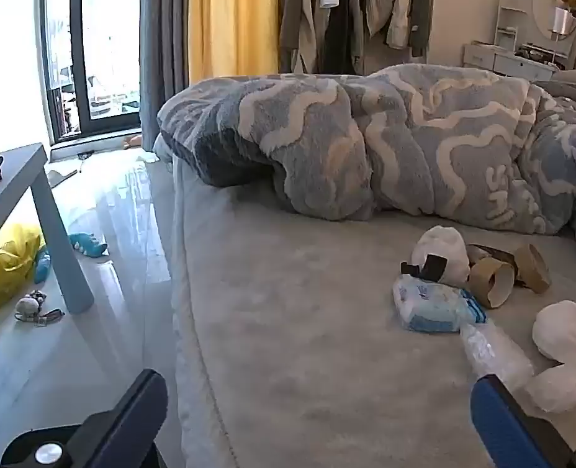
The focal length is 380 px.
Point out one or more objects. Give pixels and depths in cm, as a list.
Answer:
- white crumpled wad (563, 333): 23.3 cm
- blue tissue pack (435, 308): 27.8 cm

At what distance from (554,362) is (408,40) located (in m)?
2.10

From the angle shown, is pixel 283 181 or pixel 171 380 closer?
pixel 283 181

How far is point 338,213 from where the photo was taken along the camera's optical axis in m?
0.44

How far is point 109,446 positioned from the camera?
0.224ft

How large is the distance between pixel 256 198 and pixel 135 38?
2.08 m

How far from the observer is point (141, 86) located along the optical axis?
177.3 cm

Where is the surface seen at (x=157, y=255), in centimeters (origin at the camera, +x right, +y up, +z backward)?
(-41.0, -6.2, -115.2)

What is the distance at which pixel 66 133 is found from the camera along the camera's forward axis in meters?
2.10

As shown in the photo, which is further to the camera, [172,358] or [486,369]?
[172,358]

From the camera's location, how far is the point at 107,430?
0.07 metres

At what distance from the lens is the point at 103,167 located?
5.955ft

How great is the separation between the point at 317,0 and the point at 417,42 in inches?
25.63

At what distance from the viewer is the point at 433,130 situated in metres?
0.45

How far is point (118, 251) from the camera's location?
3.838 feet

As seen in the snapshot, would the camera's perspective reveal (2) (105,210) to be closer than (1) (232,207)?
No

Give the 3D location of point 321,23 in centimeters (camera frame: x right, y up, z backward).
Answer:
(14.3, 103.4, -166.0)

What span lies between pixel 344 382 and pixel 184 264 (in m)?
0.24
